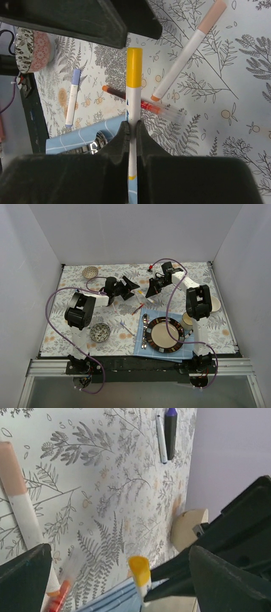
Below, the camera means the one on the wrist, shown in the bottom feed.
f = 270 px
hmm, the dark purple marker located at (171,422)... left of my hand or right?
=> right
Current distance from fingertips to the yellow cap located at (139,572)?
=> 2.3cm
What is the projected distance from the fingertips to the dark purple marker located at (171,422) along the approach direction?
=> 29.9cm
